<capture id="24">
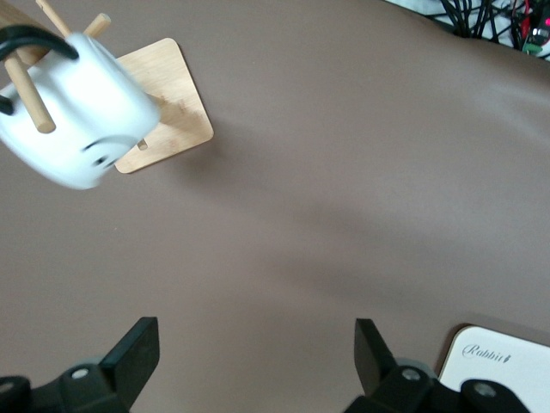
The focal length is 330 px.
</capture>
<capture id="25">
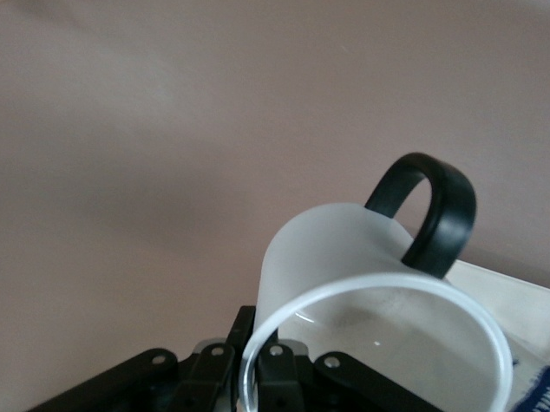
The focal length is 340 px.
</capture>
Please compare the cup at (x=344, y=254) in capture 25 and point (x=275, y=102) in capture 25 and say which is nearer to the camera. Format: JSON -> {"result": "cup at (x=344, y=254) in capture 25"}
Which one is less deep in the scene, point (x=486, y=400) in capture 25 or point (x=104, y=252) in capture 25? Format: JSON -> {"result": "point (x=486, y=400) in capture 25"}
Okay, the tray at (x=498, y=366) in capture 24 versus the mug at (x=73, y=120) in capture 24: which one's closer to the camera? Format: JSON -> {"result": "mug"}
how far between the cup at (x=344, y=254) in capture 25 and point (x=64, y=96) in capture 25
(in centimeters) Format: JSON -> {"result_cm": 45.4}
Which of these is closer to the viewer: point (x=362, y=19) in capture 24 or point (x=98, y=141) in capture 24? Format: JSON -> {"result": "point (x=98, y=141) in capture 24"}
